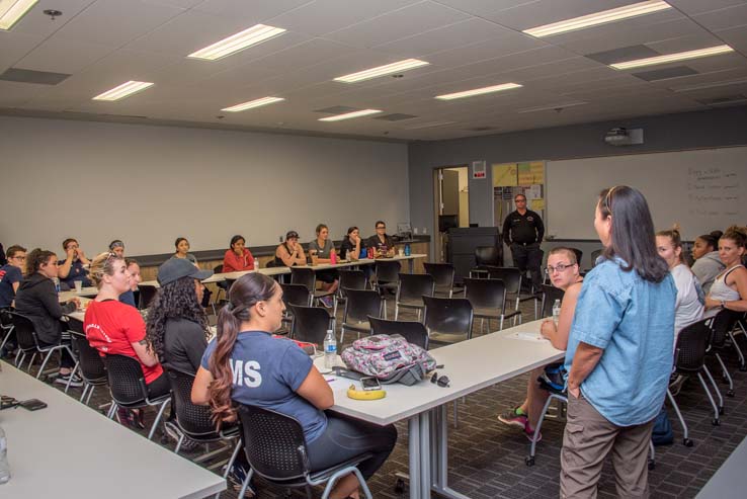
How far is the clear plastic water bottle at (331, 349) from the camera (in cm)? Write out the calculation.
Edge pixels: (330, 328), (331, 370)
Actual size: about 22.4 cm
Size in pixels = sqrt((331 - 330)^2 + (370 - 328)^2) = 42 px
Focal length: about 590 px
Depth = focal length * actual size / size in pixels = 590 * 22.4 / 42 = 314.7 cm
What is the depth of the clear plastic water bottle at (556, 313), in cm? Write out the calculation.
Edge pixels: (557, 299), (555, 325)
Actual size: about 18.4 cm
Size in pixels = sqrt((557 - 555)^2 + (325 - 299)^2) = 26 px
Depth = focal length * actual size / size in pixels = 590 * 18.4 / 26 = 417.5 cm
